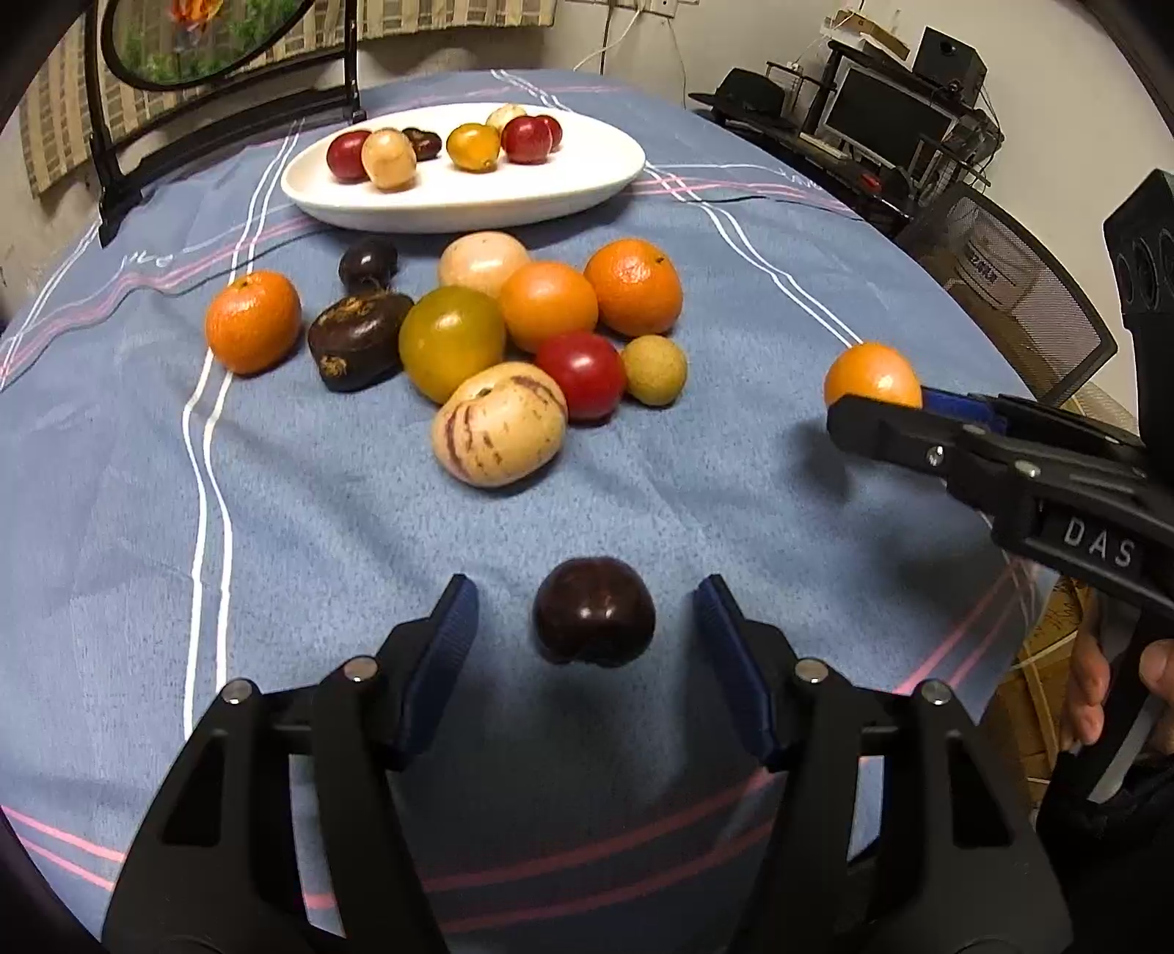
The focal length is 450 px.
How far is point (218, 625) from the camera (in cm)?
9.8
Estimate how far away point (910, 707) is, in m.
0.057
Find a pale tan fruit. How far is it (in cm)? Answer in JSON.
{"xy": [503, 422], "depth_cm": 12.0}
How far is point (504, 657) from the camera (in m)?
0.112
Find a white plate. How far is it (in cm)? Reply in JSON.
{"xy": [596, 160], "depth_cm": 29.2}
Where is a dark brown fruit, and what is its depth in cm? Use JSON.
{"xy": [593, 607], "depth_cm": 10.3}
